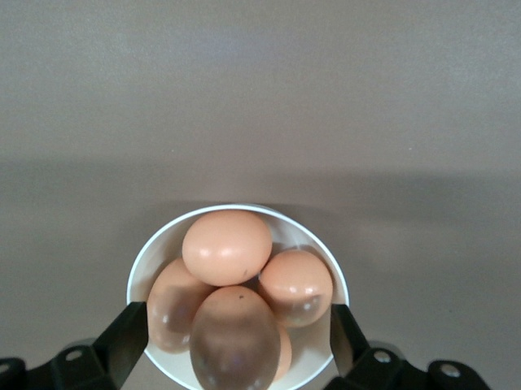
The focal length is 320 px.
**Question:** How far from the tips of my gripper is the bowl at (155, 252)?
[A] 104 millimeters
[B] 57 millimeters
[C] 188 millimeters
**Answer:** B

**Question:** Please report the distance between the lens and the heaped eggs at (235, 305).
[A] 91 millimeters
[B] 151 millimeters
[C] 251 millimeters
**Answer:** B

**Question:** teleop check: sideways distance from claw to the heaped eggs at (235, 305)?
**Answer:** 2 millimeters to the left

